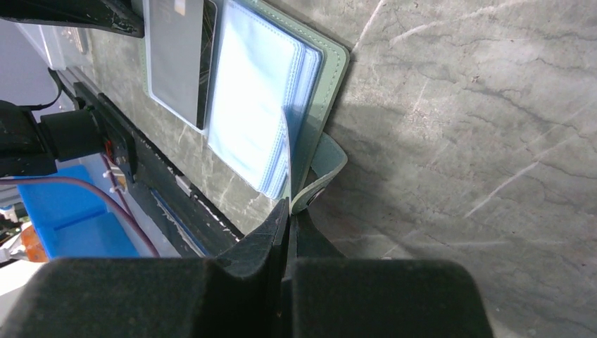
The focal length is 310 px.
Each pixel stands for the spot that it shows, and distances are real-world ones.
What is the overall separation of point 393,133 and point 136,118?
0.316 m

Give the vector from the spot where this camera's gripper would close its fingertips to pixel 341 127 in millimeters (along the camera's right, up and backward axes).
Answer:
(23, 38, 6)

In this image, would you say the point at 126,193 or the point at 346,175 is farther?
the point at 126,193

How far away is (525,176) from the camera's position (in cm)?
9.7

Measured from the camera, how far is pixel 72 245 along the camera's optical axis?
20.94 inches

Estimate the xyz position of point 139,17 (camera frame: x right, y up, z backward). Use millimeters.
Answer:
(-108, 98, -198)

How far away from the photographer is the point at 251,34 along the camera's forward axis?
0.493 ft

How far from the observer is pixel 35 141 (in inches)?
13.76

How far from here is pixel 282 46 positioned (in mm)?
140

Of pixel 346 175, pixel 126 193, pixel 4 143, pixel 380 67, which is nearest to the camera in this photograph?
pixel 380 67

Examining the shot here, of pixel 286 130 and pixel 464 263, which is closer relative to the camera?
pixel 464 263

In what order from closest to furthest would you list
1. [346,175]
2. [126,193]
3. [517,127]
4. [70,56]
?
1. [517,127]
2. [346,175]
3. [70,56]
4. [126,193]

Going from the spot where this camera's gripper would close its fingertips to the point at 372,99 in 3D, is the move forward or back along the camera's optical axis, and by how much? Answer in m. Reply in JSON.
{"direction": "back", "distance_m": 0.022}

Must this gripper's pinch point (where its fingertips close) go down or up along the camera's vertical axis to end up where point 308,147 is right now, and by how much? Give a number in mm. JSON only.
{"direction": "up", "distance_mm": 29}

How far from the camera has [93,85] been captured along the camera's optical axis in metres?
0.428

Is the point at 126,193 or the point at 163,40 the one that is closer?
the point at 163,40

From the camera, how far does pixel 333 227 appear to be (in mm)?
168

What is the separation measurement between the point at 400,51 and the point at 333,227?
96 millimetres

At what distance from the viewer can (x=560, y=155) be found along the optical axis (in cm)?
8.9

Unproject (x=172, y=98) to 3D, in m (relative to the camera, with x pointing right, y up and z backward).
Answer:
(-0.093, 0.049, -0.216)

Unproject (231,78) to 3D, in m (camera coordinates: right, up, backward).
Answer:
(-0.040, 0.050, -0.171)

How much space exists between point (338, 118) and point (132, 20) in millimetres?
153

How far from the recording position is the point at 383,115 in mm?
126

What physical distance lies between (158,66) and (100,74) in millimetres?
245

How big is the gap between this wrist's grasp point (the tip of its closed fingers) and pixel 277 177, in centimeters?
3.0

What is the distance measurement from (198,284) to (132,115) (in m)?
0.377

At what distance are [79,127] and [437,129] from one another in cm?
43.9
